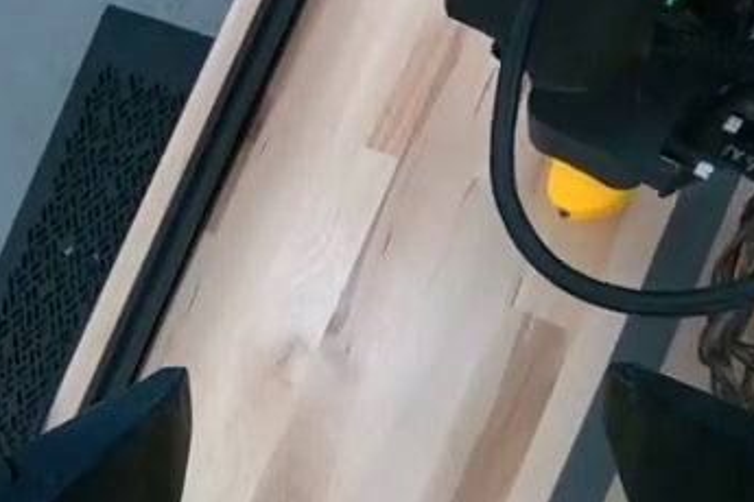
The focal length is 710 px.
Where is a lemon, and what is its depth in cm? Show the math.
Pixel: (584, 199)
Opposite edges: (548, 183), (617, 211)
Size in the image = √((617 - 548)² + (211 - 183)²) = 74 px
Real size ≈ 3.8 cm
Depth = focal length × real size / size in the image = 710 × 3.8 / 74 = 36.5 cm
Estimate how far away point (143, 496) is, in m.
0.086
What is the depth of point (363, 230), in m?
0.424
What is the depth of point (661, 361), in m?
0.386
